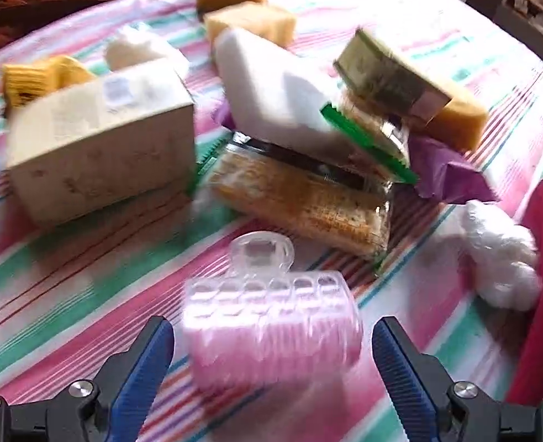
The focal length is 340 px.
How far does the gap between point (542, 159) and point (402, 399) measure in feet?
1.003

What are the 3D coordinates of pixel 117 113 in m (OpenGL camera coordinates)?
(-0.073, 0.051, -0.144)

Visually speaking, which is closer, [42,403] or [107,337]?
[42,403]

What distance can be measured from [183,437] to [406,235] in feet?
0.506

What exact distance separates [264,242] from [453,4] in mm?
618

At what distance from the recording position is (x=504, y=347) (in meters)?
0.150

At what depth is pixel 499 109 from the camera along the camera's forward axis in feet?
0.929

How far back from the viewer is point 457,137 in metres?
0.218

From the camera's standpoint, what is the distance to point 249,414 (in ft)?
0.412

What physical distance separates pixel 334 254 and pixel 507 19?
2792 mm

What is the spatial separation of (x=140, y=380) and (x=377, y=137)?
151 millimetres

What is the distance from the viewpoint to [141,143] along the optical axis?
0.508ft

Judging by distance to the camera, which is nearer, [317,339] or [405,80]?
[317,339]

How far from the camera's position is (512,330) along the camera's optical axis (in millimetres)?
156

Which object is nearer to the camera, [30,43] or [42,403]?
[42,403]

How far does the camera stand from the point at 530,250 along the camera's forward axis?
148 mm

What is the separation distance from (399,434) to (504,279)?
98mm

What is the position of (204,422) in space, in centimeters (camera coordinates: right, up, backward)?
(-2.8, -8.3, -12.1)

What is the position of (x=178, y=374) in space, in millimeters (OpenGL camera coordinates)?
(-40, -66, -131)

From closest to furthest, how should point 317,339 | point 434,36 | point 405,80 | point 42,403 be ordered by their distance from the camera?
1. point 42,403
2. point 317,339
3. point 405,80
4. point 434,36

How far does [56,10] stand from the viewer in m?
0.325

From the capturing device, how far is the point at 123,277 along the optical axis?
15.3 centimetres

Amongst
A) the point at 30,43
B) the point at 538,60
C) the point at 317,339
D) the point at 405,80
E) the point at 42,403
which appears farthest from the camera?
the point at 538,60
